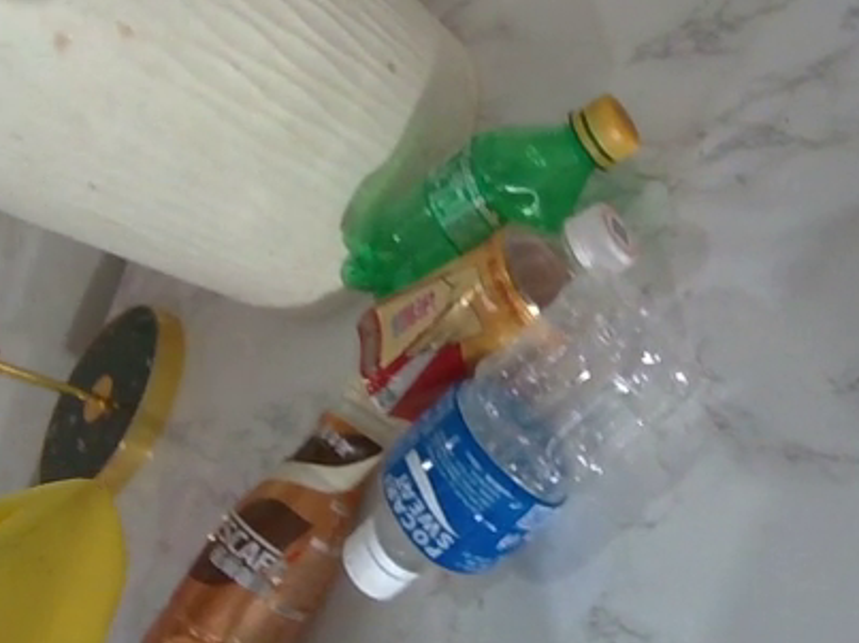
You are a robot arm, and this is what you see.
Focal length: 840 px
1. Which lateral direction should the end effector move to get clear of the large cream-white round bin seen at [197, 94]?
right
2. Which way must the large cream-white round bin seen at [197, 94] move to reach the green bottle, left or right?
right
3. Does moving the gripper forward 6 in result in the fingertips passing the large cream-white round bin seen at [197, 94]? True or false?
false
